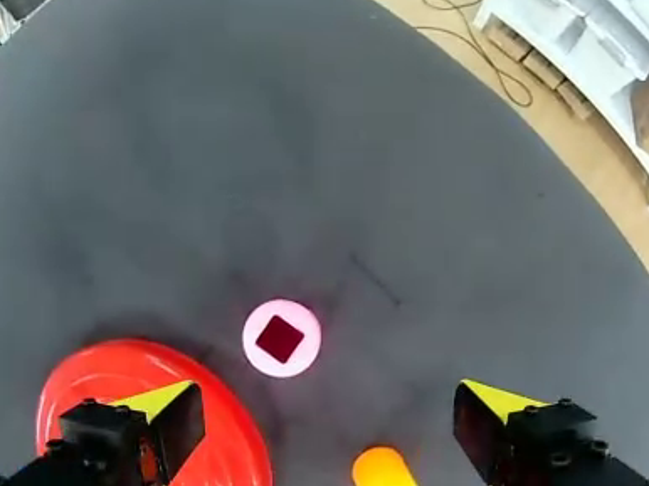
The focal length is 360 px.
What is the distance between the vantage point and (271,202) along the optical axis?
8.60 inches

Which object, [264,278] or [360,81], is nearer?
[264,278]

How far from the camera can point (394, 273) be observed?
210mm

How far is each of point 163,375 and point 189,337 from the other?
32 mm

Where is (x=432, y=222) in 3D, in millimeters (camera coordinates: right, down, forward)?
(68, -13, 217)

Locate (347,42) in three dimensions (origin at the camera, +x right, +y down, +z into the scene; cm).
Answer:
(1.6, -15.8, 24.8)

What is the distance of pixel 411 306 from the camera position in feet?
0.674

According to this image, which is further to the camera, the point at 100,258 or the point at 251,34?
the point at 251,34

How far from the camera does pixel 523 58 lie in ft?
3.539

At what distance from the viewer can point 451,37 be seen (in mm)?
1101

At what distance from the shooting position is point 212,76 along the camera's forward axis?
0.785ft

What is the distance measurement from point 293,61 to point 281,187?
0.105 meters

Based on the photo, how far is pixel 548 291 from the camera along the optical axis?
0.208 meters

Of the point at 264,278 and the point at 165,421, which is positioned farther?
the point at 264,278

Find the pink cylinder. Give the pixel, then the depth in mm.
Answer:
[281, 340], 153 mm

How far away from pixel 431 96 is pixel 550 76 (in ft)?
4.010

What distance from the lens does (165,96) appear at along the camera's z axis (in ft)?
0.773

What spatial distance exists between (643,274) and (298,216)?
288 mm
